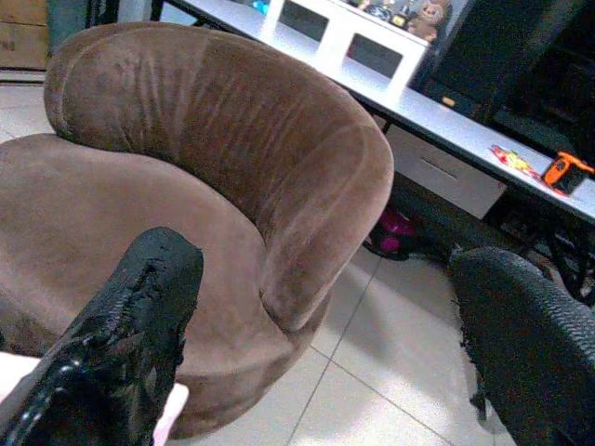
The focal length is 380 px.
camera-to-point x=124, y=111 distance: 914 mm
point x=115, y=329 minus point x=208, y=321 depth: -571 mm
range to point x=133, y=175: 861 mm
